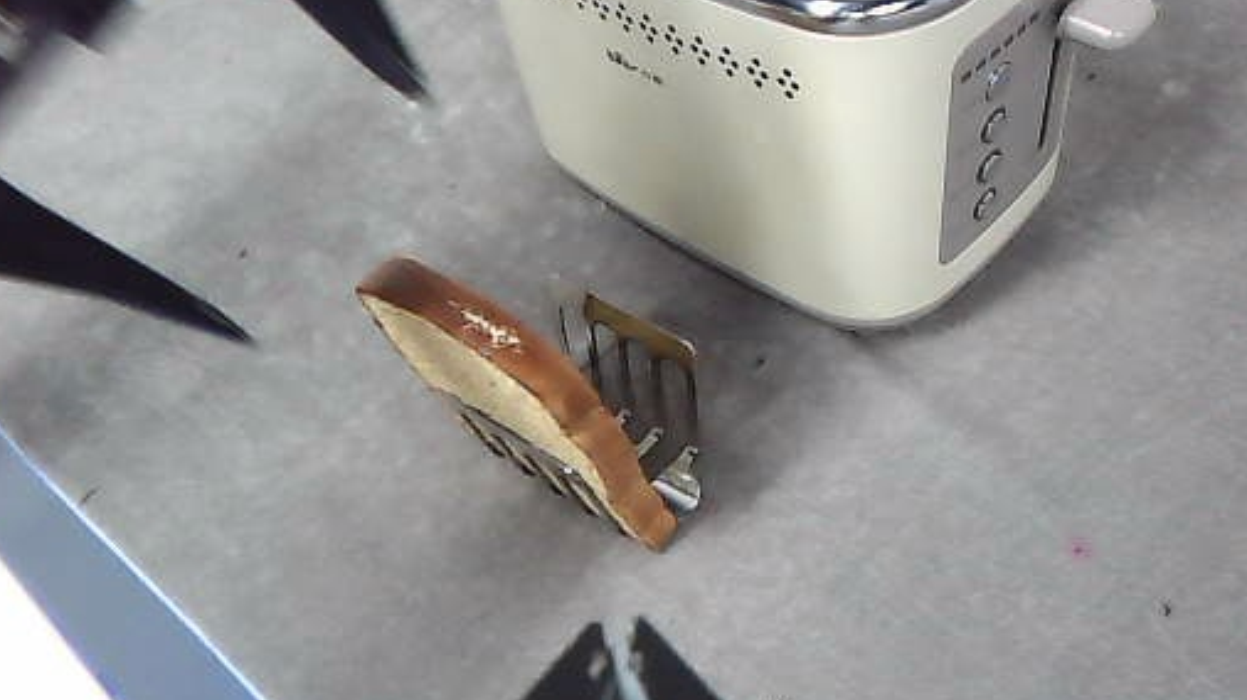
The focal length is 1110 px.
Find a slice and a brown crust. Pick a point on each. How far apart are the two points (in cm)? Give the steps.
Slice: pixel (454, 333), depth ≈ 35.9 cm
Brown crust: pixel (405, 284), depth ≈ 36.9 cm
Offset in the image plane ≈ 2.5 cm
Depth offset = 36.9 - 35.9 = 1.0 cm
Distance = √(offset in the image plane² + depth offset²) = √(2.5² + 1.0²) = 2.7 cm
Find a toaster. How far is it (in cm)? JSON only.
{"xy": [799, 57], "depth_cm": 37.6}
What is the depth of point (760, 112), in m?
0.41
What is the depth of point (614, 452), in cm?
38.0
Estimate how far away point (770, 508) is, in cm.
46.6
